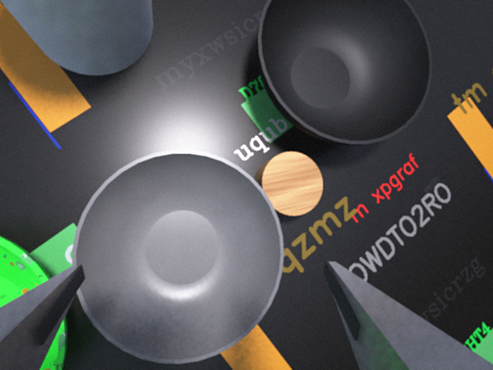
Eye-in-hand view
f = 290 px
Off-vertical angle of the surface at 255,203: 30 deg
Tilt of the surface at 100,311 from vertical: 24 deg
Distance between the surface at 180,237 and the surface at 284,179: 10.9 cm
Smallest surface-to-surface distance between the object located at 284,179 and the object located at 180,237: 0.9 cm
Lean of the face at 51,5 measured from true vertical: 1 deg
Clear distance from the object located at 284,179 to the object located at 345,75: 1.8 cm
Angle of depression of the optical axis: 74 deg
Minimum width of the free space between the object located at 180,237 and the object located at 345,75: 6.1 cm
